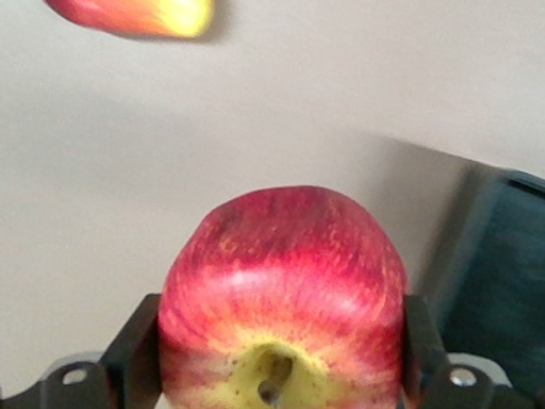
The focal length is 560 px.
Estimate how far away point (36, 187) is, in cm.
41.7
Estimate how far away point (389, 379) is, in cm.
13.4
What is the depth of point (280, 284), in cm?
12.8
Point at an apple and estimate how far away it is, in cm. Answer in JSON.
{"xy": [281, 321], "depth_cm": 12.8}
